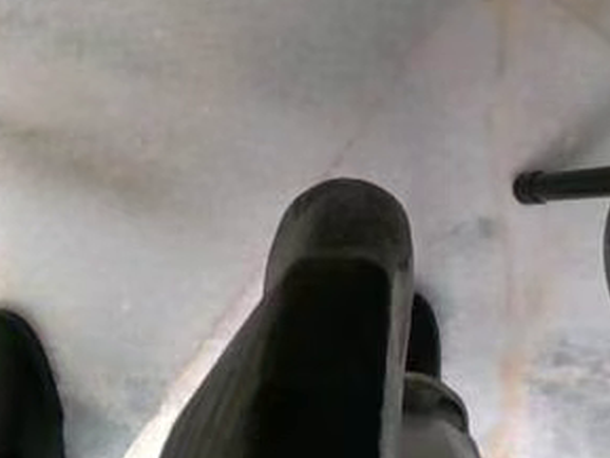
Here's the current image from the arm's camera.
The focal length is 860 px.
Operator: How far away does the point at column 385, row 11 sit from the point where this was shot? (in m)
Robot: 0.632
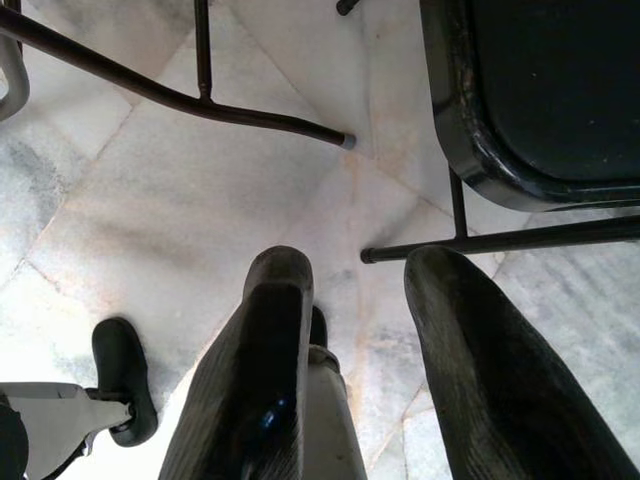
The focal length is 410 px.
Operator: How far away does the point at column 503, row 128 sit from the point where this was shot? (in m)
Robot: 0.231
